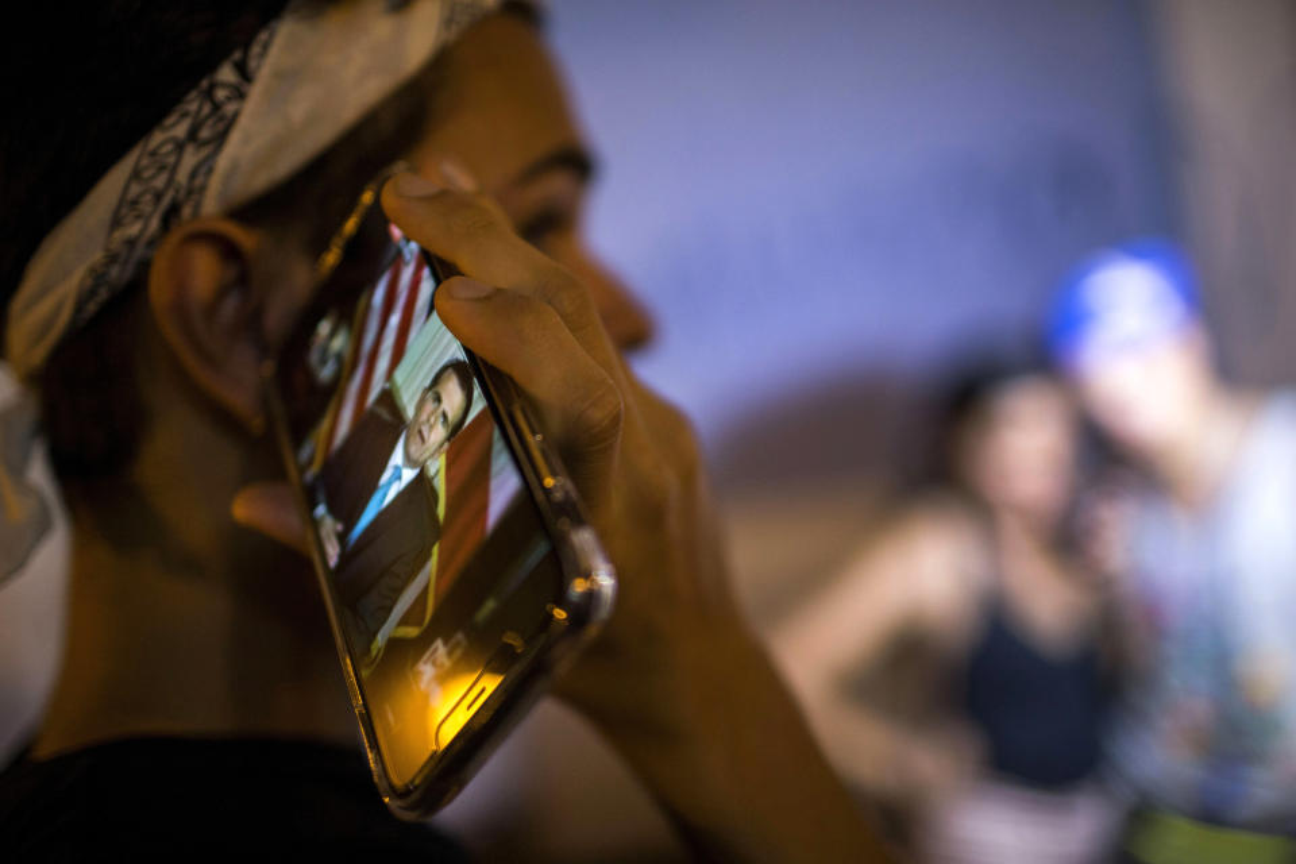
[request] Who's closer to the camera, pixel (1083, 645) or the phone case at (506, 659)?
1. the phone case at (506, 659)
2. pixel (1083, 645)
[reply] 1
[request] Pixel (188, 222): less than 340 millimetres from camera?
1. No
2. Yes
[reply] 1
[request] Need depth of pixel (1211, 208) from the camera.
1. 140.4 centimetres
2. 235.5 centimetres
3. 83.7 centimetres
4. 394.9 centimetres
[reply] 1
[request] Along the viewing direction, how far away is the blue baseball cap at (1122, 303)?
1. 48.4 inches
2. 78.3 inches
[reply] 1
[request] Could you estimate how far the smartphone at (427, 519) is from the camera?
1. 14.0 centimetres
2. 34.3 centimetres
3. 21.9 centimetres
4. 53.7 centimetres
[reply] 2
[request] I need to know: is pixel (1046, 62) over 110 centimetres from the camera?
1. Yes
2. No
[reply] 1
